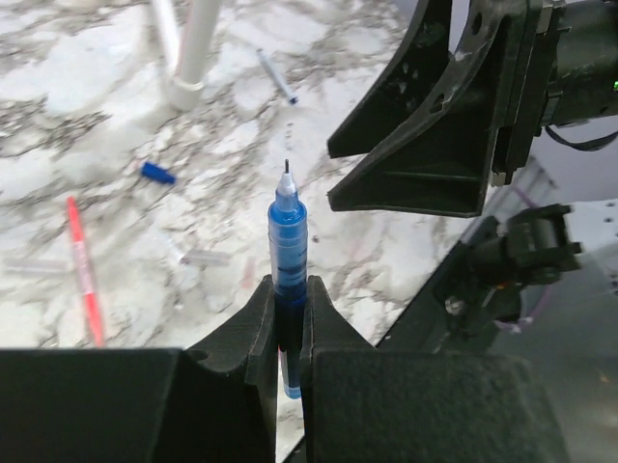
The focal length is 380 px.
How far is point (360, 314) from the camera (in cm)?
44.6
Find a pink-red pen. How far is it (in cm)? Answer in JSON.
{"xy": [82, 264], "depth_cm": 33.0}
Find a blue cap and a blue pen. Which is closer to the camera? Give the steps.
Blue cap: pixel (151, 171), depth ≈ 37.8 cm
Blue pen: pixel (286, 212), depth ≈ 8.9 cm
Comparison: 8.9 < 37.8
Answer: blue pen
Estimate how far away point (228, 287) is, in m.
0.39
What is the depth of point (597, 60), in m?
0.17
